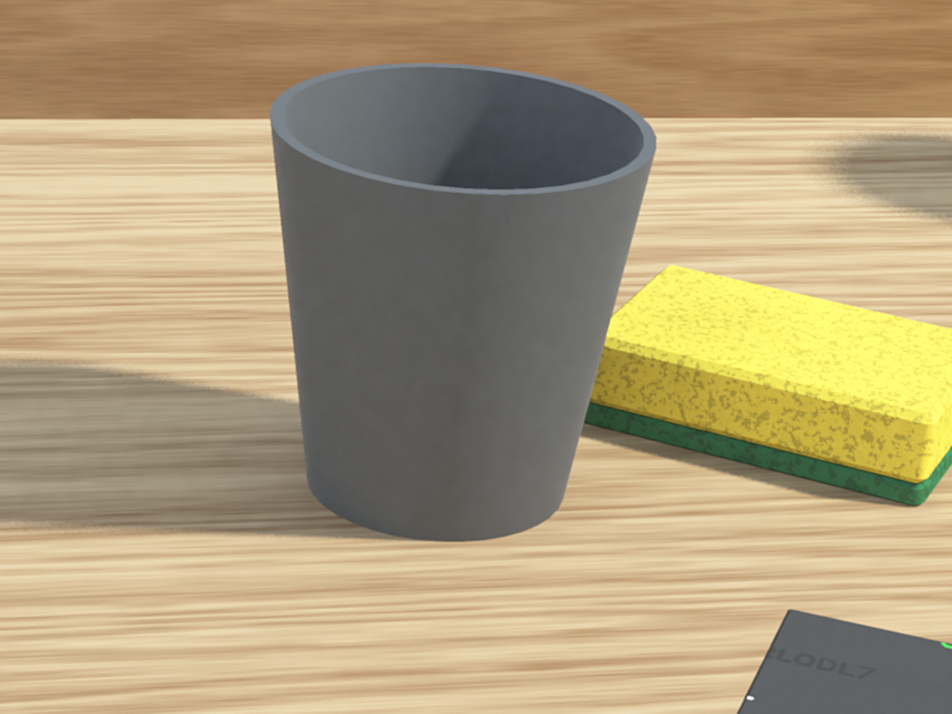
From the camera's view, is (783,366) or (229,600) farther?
(783,366)

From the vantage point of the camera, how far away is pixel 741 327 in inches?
30.73

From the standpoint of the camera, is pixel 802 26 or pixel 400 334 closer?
pixel 400 334

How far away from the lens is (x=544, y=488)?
717 millimetres

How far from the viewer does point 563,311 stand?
2.255 feet

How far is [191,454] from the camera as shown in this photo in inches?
29.30

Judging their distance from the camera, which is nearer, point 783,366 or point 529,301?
point 529,301

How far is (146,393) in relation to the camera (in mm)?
775

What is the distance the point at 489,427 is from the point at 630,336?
86mm

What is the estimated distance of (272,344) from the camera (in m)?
0.810

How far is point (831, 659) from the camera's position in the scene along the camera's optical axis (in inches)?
23.05

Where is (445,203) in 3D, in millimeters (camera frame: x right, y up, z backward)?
(-7, 34, -663)

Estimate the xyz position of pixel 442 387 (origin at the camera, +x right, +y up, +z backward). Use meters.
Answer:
(-0.008, -0.007, -0.688)

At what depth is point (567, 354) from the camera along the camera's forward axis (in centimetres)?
69.6

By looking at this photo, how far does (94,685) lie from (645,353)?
191 mm

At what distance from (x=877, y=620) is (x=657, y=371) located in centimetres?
10.3

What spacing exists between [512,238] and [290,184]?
5.6cm
